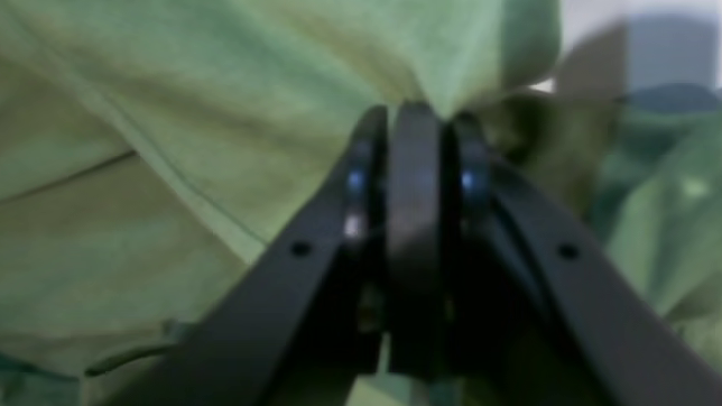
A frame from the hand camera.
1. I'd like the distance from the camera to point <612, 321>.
7 cm.
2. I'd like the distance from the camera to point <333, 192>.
10 cm.
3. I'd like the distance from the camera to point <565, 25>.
16 cm.
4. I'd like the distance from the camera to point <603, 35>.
16 cm.
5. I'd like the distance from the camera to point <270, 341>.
7 cm.
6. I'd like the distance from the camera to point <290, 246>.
9 cm.
